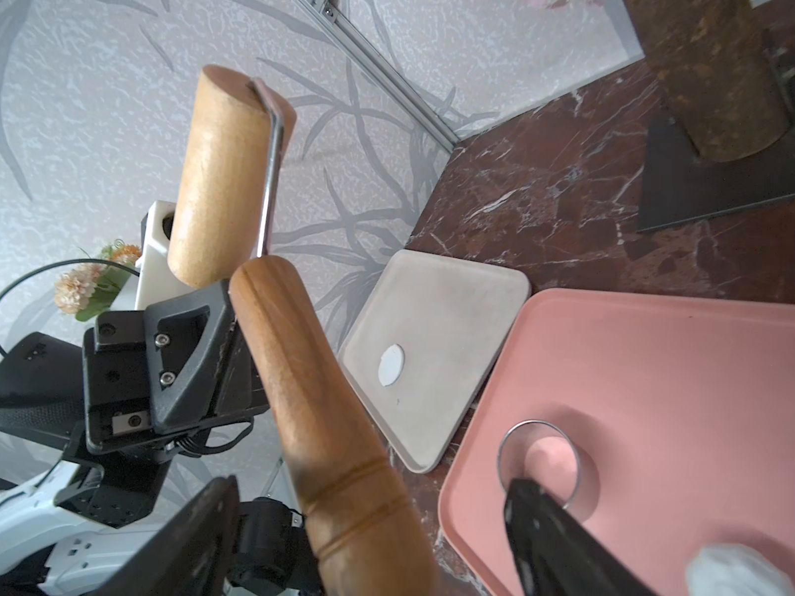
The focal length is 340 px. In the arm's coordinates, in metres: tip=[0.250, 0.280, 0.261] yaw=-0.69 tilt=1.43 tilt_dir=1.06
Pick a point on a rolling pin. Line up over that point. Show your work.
Rolling pin: pixel (362, 524)
Going straight down, the gripper lands at: (371, 491)
Error right in the image ≈ 0.005 m, ignoring height (the point only appears left of the landing spot because of the viewpoint)
Error up in the image ≈ -0.010 m
Image right, in the arm's axes = (cos(yaw), sin(yaw)) = (cos(-0.69), sin(-0.69)) = (0.771, -0.637)
Image up, in the arm's axes = (-sin(yaw), cos(yaw)) = (0.637, 0.771)
Move = error right × image right + error up × image up = 0.005 × (0.771, -0.637) + (-0.010) × (0.637, 0.771) = (-0.003, -0.011) m
Goal = tip + move = (0.250, 0.280) + (-0.003, -0.011) = (0.247, 0.269) m
Distance to move = √((-0.003)² + (-0.011)²) = 0.011 m
Already lined up (within 0.02 m)? 0.011 < 0.02, so yes
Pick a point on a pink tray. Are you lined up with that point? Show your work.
Pink tray: pixel (703, 396)
Going straight down, the gripper lands at: (371, 491)
Error right in the image ≈ 0.065 m
Error up in the image ≈ 0.105 m
Image right, in the arm's axes = (cos(yaw), sin(yaw)) = (cos(-0.69), sin(-0.69)) = (0.771, -0.637)
Image up, in the arm's axes = (-sin(yaw), cos(yaw)) = (0.637, 0.771)
Move = error right × image right + error up × image up = 0.065 × (0.771, -0.637) + 0.105 × (0.637, 0.771) = (0.117, 0.040) m
Goal = tip + move = (0.250, 0.280) + (0.117, 0.040) = (0.367, 0.320) m
Distance to move = √(0.117² + 0.040²) = 0.124 m
Lined up (within 0.02 m)? 0.124 ≥ 0.02, so no
